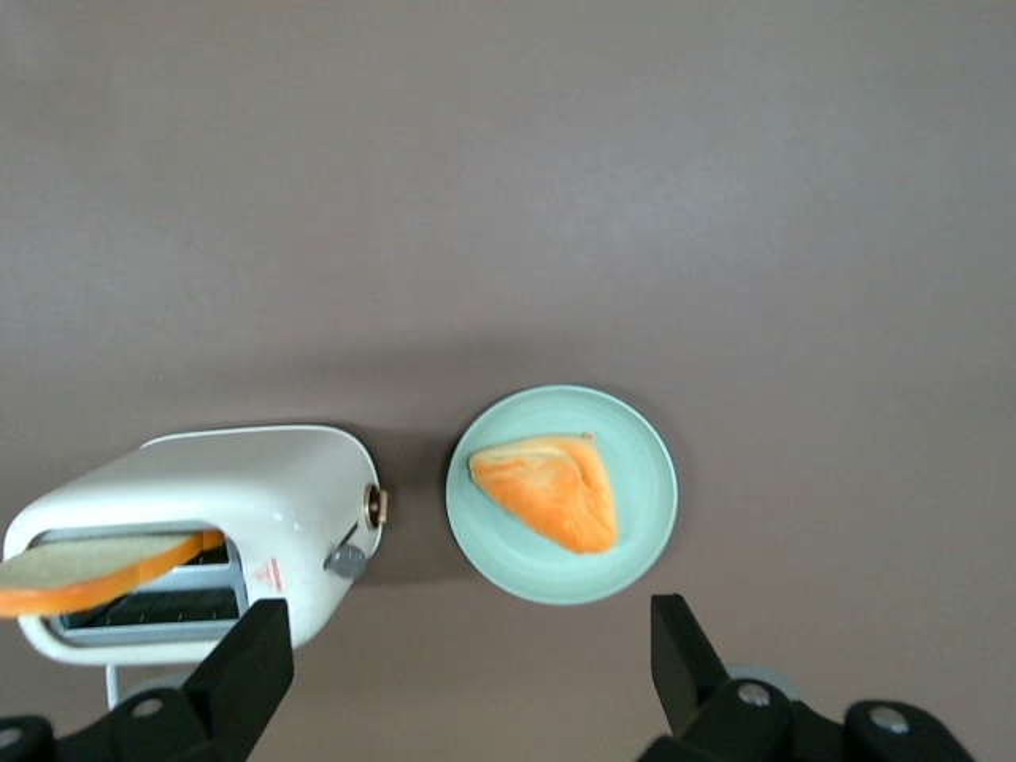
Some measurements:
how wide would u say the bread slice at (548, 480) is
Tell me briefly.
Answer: Around 9.4 cm across.
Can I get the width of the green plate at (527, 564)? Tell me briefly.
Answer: Probably around 20.1 cm.
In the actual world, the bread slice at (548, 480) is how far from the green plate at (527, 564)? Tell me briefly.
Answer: Just about 10.3 cm.
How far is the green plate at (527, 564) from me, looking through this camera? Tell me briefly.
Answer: Around 55.8 cm.
